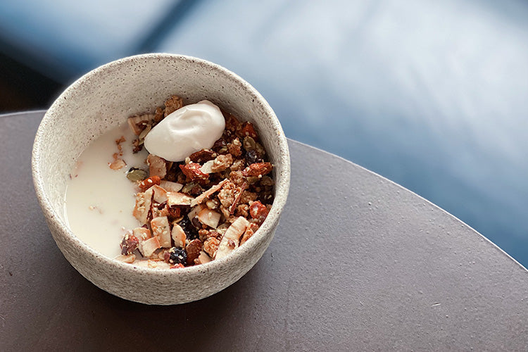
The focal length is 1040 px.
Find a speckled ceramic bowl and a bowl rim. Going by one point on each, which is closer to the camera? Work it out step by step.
Speckled ceramic bowl: pixel (112, 110), depth ≈ 58.2 cm
Bowl rim: pixel (186, 270), depth ≈ 48.4 cm
Compare the depths: 48.4 < 58.2
Closer: bowl rim
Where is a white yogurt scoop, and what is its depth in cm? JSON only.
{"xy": [186, 132], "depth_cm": 55.9}
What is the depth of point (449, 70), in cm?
72.1
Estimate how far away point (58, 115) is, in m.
0.54
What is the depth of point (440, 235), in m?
0.58
